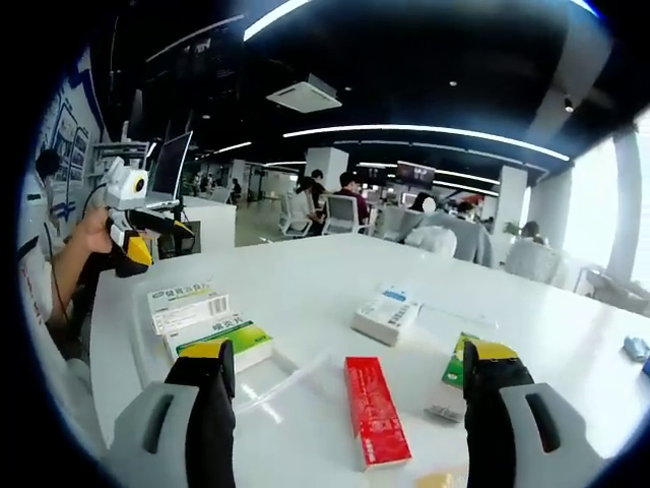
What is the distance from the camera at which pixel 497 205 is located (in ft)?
15.87

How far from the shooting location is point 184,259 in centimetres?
46.6

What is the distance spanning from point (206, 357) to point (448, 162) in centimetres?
630.3

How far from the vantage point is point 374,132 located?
464.0 centimetres

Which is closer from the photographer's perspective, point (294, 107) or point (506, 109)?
point (506, 109)

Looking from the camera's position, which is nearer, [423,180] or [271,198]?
[423,180]

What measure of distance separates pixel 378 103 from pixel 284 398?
4046 millimetres

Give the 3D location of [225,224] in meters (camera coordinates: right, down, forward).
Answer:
(-1.170, -0.230, 1.859)

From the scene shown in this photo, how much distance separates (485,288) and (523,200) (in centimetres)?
599.5

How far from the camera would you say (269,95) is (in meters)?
2.69

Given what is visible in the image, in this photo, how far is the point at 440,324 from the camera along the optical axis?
365 mm

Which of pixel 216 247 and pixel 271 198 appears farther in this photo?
pixel 271 198

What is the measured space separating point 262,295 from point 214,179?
5.83 metres

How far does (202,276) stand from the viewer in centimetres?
40.8

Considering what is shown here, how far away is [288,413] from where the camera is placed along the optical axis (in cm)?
16.2

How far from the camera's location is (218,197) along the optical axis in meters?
2.46

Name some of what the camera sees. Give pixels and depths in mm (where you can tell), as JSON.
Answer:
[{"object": "barcode", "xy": [218, 305], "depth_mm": 240}, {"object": "red box", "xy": [374, 409], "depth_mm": 160}, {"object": "low clear tray", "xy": [305, 372]}, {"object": "small green box", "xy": [460, 362]}, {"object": "green-and-white box", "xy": [249, 339], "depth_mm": 218}, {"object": "white table", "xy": [305, 295], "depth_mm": 421}]

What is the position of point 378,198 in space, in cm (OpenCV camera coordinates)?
(57.4, -87.7, 376.8)
